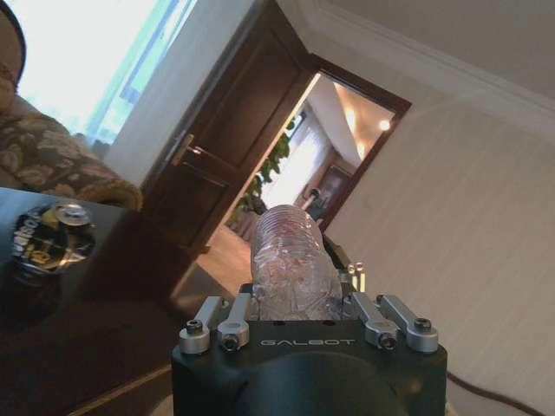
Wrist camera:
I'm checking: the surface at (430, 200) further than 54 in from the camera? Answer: Yes.
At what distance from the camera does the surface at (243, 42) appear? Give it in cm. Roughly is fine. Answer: About 220 cm.
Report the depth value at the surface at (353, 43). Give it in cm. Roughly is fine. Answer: About 280 cm.
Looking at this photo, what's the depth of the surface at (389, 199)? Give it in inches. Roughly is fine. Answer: About 104 in.
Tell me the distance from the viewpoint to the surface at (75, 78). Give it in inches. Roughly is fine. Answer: About 89 in.
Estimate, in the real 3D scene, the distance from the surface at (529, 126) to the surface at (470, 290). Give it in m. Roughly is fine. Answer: About 1.24 m.
